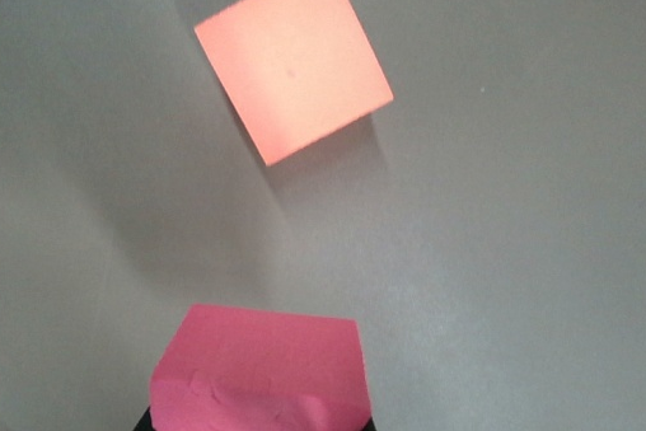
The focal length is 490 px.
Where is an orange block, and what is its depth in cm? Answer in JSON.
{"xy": [294, 56], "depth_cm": 19.5}
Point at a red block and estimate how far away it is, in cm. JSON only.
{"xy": [261, 413], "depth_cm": 13.1}
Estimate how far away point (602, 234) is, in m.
0.279
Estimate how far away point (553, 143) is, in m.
0.265
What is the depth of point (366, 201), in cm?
27.0
